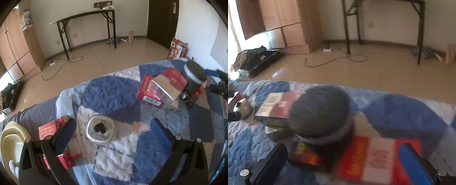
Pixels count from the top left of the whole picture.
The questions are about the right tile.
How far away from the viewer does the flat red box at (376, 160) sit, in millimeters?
143 millimeters
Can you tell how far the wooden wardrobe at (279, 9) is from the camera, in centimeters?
146.5 centimeters
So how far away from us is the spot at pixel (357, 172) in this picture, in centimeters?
13.5 centimeters
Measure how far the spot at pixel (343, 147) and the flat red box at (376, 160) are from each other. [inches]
1.7 inches
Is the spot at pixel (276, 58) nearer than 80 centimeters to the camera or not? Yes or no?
no
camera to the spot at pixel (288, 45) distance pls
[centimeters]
180.6 centimeters
